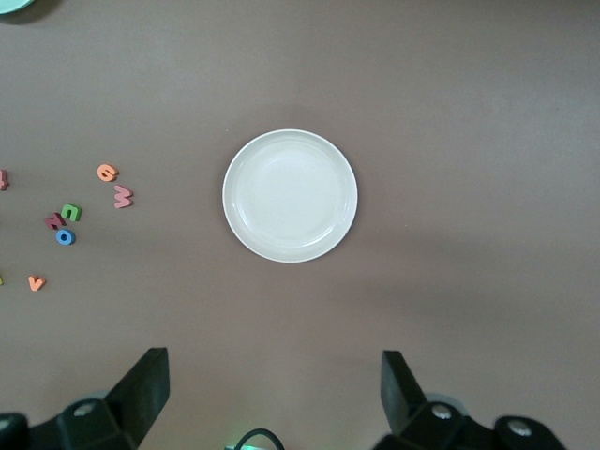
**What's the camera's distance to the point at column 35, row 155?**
55.4 cm

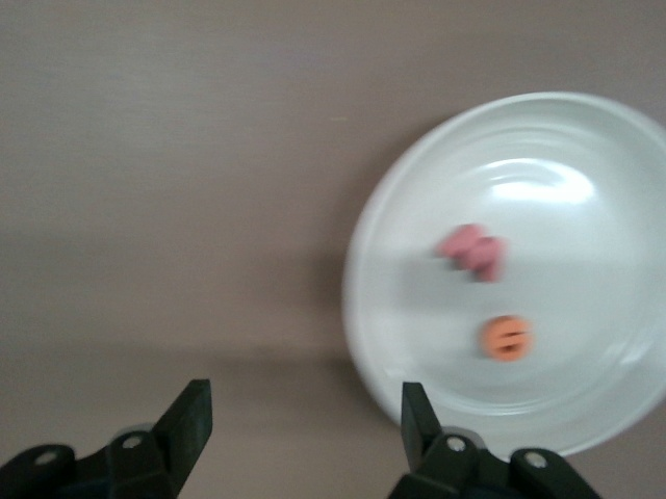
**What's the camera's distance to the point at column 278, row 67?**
20.9 cm

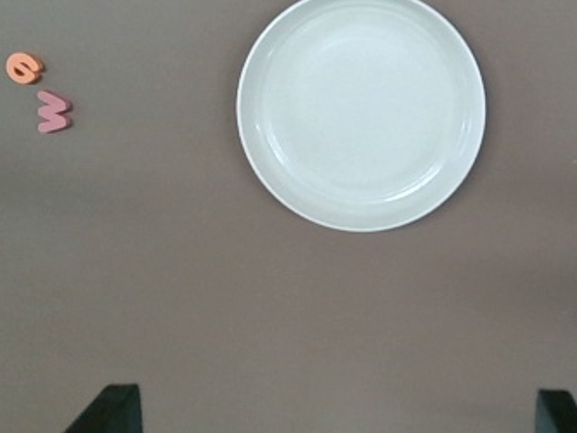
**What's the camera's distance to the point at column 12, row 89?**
59.9 cm

